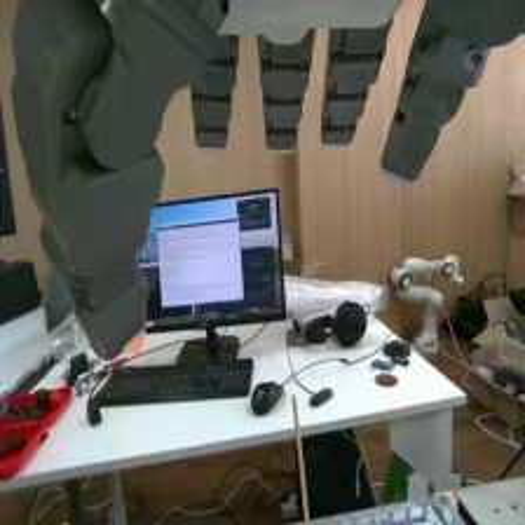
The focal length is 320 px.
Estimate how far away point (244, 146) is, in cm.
275.6
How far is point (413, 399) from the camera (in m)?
0.775
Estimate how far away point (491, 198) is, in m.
2.873
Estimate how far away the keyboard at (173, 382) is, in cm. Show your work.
Physical size ≈ 43.4 cm
Edges: (103, 387), (250, 377)
Size in the image = √((250 - 103)² + (387 - 377)²) = 147 px
Distance = focal length × physical size / size in the image = 320 × 43.4 / 147 = 94.5 cm
